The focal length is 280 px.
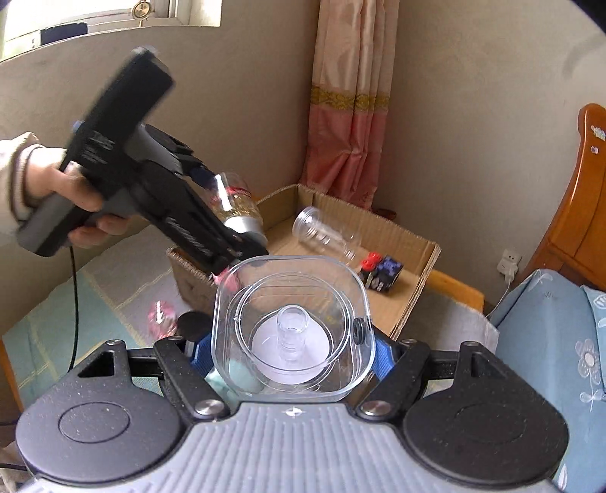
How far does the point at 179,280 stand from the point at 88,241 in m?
0.147

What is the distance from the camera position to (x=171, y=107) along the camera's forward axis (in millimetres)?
446

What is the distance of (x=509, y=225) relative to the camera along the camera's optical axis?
842mm

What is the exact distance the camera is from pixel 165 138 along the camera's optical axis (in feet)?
0.735

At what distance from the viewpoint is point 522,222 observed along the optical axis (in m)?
0.799

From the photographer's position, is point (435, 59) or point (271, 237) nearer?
point (271, 237)

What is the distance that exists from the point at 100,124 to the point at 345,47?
71.0cm

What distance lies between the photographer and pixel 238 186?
0.256 meters

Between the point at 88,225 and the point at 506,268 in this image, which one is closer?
the point at 88,225

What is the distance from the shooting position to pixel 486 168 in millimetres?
806

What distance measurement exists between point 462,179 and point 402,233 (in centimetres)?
74.0

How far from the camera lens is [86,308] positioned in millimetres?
310

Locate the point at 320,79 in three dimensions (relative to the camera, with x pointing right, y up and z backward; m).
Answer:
(0.078, 0.509, -0.674)

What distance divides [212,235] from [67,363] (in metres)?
0.275

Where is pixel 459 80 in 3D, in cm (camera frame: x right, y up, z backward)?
(57.5, 61.8, -70.0)

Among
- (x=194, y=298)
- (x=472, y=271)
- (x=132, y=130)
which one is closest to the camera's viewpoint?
(x=132, y=130)

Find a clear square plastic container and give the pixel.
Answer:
[290,322]

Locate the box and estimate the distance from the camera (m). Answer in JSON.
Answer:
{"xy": [417, 243], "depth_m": 0.373}

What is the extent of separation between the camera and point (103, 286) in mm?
343
